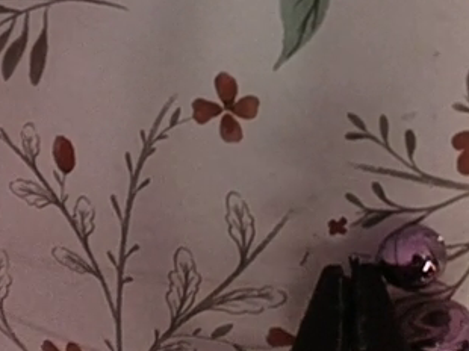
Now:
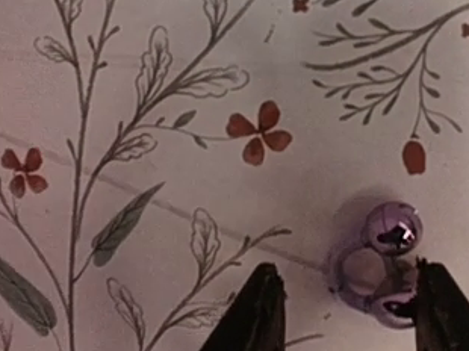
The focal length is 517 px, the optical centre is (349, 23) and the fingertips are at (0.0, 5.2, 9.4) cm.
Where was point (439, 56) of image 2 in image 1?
out of view
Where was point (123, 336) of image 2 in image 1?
out of view
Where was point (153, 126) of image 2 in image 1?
[190, 335]
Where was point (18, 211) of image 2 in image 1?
out of view
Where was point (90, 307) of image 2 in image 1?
out of view
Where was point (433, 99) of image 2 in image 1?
out of view
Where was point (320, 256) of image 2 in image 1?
out of view
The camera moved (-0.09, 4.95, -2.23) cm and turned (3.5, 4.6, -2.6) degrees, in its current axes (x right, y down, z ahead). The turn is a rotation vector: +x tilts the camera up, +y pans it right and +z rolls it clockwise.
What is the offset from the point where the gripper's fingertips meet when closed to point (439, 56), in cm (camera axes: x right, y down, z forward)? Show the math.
In image 1: out of view, so can't triangulate
Depth ≈ 11.7 cm
Right of the camera = (x - centre x) × depth / focal length = (439 - 349) × 11.7 / 517 = 2.0 cm
Down from the camera = (y - centre y) × depth / focal length = (56 - 23) × 11.7 / 517 = 0.7 cm
From the fingertips = (right, down, depth) - fingertips = (2.0, 0.7, 11.7) - (0.0, 5.2, 9.4) = (2.0, -4.5, 2.3) cm
Between the fingers? no
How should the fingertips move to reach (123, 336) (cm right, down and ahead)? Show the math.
In image 1: out of view, so can't triangulate
Depth ≈ 10.9 cm
Right of the camera ≈ -5.9 cm
Down from the camera ≈ 8.2 cm
From the fingertips = (right, down, depth) - fingertips = (-5.9, 8.2, 10.9) - (0.0, 5.2, 9.4) = (-5.9, 3.0, 1.5) cm
Between the fingers? no
